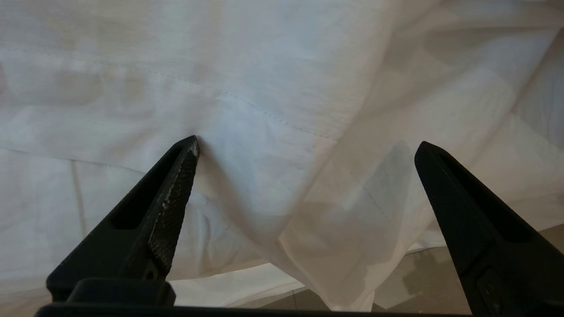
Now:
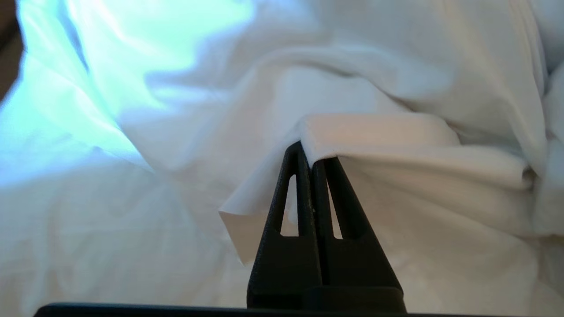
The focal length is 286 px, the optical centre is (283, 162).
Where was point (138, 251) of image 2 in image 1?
out of view
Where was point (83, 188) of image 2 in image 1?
out of view
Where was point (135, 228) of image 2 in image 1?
out of view
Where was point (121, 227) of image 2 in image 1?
out of view
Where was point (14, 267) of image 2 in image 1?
out of view
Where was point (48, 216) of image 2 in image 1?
out of view
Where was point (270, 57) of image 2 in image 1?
out of view
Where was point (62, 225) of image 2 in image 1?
out of view
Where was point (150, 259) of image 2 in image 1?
out of view
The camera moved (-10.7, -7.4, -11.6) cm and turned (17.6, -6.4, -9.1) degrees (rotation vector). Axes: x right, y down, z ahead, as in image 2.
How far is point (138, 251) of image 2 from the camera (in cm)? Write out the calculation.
Match in image 1: out of view, so can't triangulate
Depth by eye ≈ 24.5 cm
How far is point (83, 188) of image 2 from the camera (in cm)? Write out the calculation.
Match in image 1: out of view, so can't triangulate
Depth by eye ≈ 26.2 cm
